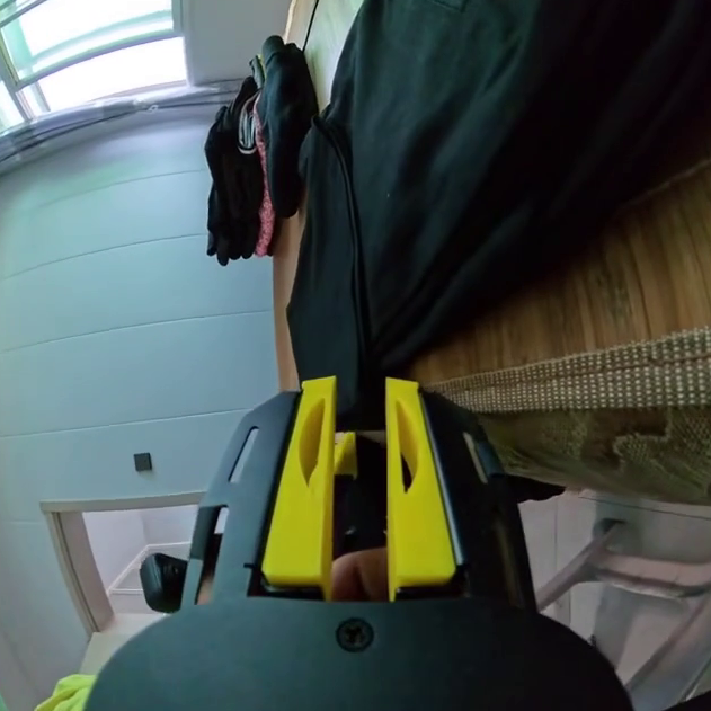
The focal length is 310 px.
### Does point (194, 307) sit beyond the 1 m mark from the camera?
Yes

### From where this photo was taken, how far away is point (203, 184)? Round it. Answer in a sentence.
The depth is 1.9 m.

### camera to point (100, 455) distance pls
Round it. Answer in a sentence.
I'd estimate 1.4 m.

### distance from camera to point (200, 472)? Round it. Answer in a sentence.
The camera is 1.5 m from point (200, 472).

